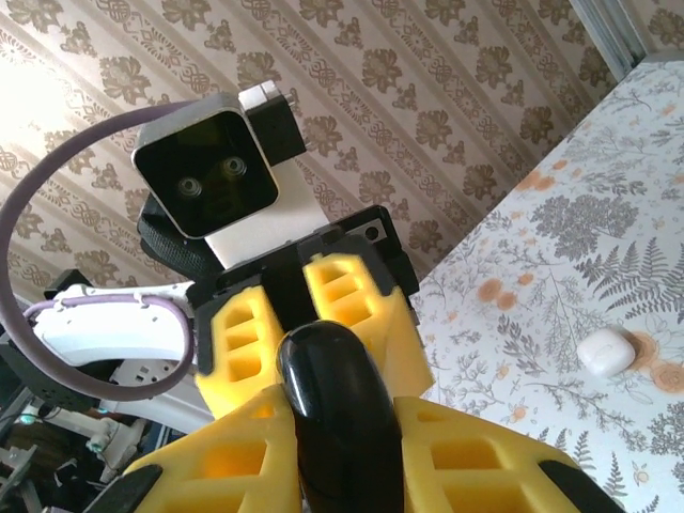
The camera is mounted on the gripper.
The spot at pixel (313,484) appears at a camera distance of 79mm.
The spot at pixel (313,484) lies at a distance from the spot at pixel (496,270) of about 587mm.
The depth of the spot at pixel (496,270) exceeds that of the spot at pixel (652,202) by 128mm.
